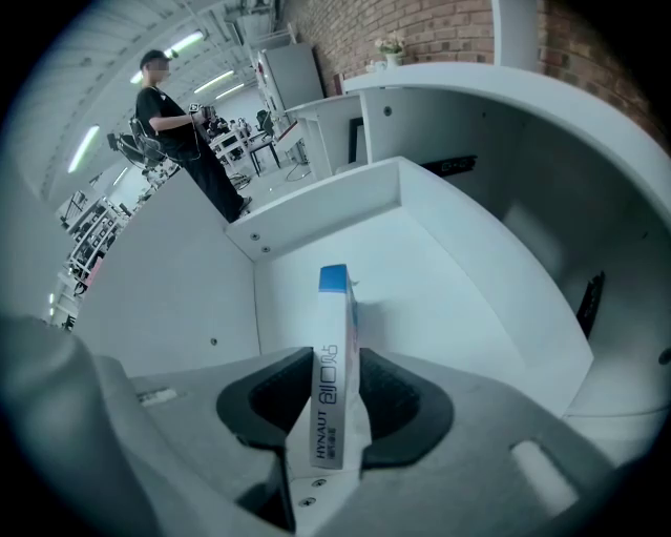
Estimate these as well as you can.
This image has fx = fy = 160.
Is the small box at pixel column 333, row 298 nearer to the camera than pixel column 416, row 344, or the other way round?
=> The small box at pixel column 333, row 298.
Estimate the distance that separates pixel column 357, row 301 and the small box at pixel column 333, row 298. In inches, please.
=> 3.6 inches.
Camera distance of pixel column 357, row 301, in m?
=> 0.195 metres.
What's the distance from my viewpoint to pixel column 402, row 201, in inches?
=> 9.8 inches.
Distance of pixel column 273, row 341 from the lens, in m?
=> 0.191 metres.
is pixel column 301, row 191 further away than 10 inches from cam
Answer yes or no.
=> No.
